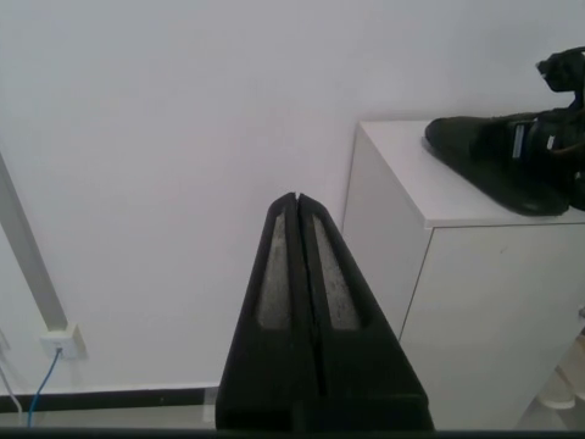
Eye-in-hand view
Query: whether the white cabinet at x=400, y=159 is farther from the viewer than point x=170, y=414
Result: No
